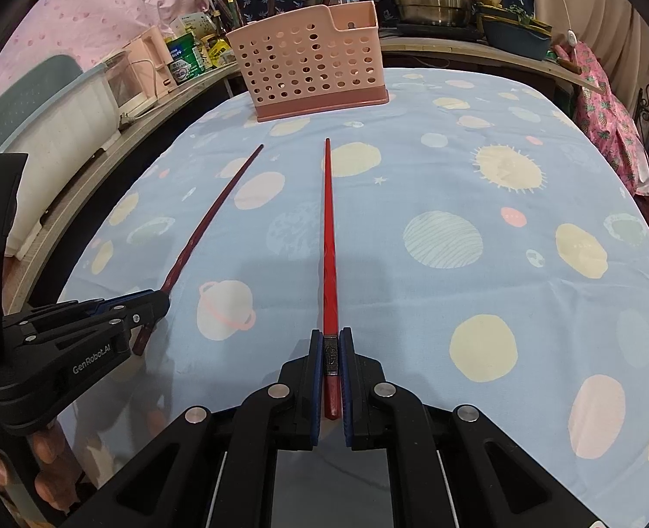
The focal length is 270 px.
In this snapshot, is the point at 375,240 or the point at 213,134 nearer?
the point at 375,240

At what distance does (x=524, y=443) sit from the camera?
0.07 meters

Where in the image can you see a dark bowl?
(513, 33)

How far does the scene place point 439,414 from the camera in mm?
68

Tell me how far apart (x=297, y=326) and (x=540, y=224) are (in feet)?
0.56

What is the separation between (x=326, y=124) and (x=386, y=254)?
19.3 cm

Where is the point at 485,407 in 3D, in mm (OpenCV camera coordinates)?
(71, 63, 91)

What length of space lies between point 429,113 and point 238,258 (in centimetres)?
25.5

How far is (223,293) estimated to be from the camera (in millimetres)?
164

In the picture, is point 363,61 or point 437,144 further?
point 363,61

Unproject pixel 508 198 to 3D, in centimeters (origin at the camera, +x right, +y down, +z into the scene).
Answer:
(13.2, -4.9, 15.7)

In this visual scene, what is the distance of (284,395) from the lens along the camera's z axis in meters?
0.07

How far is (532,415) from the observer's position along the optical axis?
3.15 inches

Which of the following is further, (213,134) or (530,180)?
(213,134)

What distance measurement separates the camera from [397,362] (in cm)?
11.6

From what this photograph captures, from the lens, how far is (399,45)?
47.5 centimetres

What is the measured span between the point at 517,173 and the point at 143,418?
32.7cm

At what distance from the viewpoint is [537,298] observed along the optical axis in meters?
0.11
